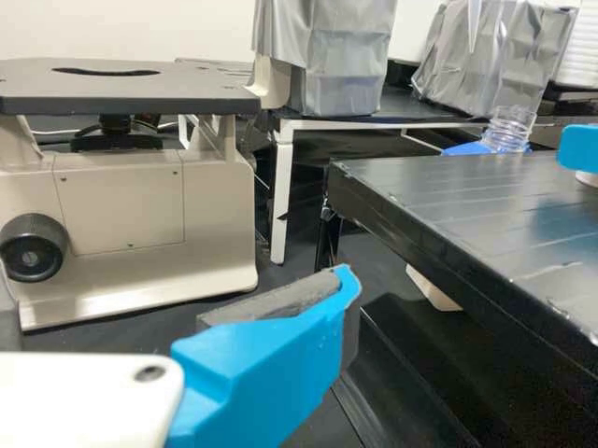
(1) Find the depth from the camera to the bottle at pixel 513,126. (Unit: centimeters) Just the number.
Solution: 35.8
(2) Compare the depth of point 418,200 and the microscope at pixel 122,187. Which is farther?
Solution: microscope at pixel 122,187
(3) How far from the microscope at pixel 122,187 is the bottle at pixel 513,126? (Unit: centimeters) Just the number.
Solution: 33.1
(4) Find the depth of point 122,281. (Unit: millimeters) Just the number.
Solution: 351
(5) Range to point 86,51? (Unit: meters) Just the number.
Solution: 0.778
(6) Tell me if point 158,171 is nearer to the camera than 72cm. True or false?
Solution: True.
